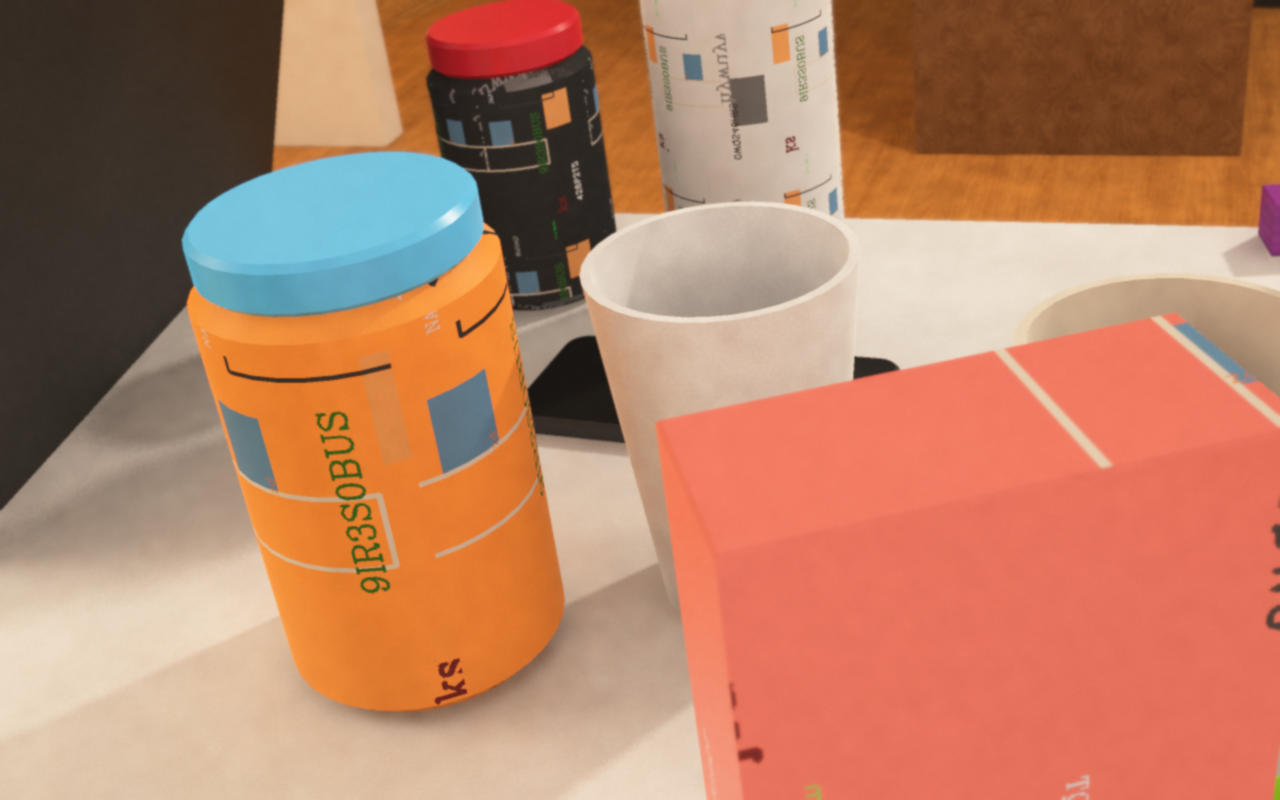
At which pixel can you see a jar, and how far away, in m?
(379, 425), 0.391 m

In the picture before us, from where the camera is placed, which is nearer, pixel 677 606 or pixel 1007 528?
pixel 1007 528

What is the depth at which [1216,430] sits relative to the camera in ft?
0.711

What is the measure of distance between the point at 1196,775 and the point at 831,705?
0.068m

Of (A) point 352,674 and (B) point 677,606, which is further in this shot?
(B) point 677,606

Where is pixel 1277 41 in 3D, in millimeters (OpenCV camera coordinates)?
(1307, -735, 3073)

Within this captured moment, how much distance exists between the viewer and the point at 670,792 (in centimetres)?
40.4

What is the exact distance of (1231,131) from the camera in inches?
101.19

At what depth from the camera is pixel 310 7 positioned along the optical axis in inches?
120.65

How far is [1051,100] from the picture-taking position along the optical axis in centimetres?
264.5

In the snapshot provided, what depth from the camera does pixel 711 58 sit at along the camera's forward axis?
576 mm

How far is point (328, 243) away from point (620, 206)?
7.795 ft

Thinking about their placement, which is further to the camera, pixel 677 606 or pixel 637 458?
pixel 677 606

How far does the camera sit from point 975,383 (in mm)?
237

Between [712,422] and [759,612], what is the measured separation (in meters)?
0.037

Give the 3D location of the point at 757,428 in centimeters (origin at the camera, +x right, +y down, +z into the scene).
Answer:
(1.8, 0.4, 23.3)

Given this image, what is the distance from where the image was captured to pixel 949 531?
0.211 m

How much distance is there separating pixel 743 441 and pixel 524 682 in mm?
240
